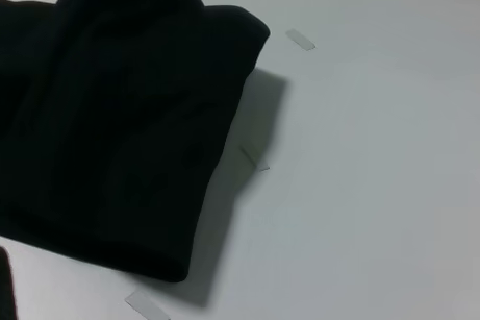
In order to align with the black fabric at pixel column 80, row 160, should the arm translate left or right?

Left

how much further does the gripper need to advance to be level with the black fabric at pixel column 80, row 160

About 277mm

